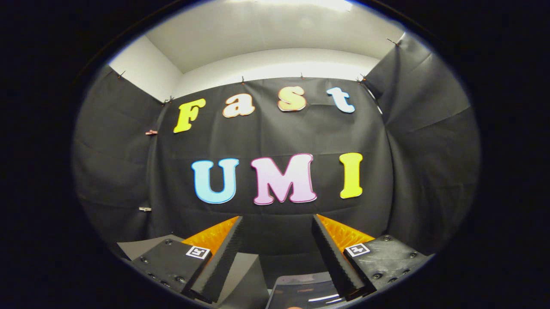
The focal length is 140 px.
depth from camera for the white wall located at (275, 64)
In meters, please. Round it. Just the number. 1.20
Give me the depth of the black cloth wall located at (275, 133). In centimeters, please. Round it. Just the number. 89
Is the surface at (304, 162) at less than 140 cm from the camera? yep
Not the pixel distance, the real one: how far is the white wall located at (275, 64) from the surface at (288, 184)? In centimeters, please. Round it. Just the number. 143
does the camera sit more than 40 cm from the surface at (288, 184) yep
